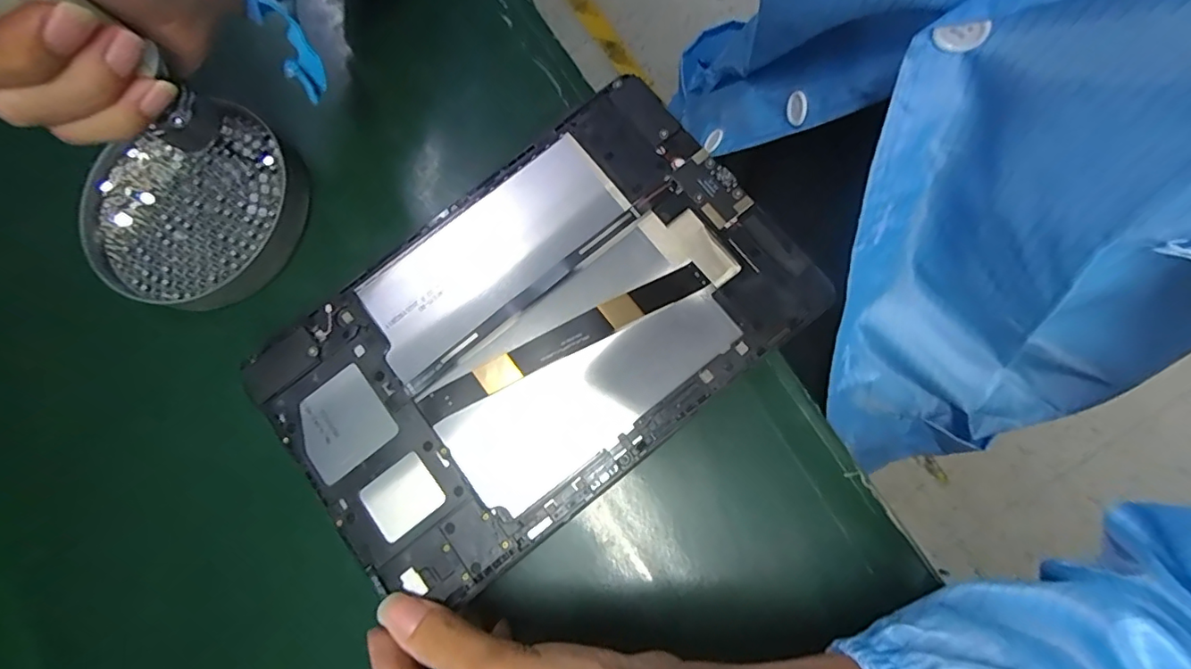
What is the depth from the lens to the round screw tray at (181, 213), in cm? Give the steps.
Opposite edges: (80, 197), (310, 197)
Actual span across the view: about 12.4 cm
Span in the image = 310 - 80 = 230 px
Focal length: about 530 px
Distance = focal length * actual span / span in the image = 530 * 12.4 / 230 = 28.6 cm
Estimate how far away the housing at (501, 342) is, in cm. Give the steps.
Opposite edges: (325, 506), (736, 177)
Actual span across the view: about 24.4 cm
Span in the image = sqrt((736 - 325)^2 + (506 - 177)^2) = 526 px
Distance = focal length * actual span / span in the image = 530 * 24.4 / 526 = 24.6 cm
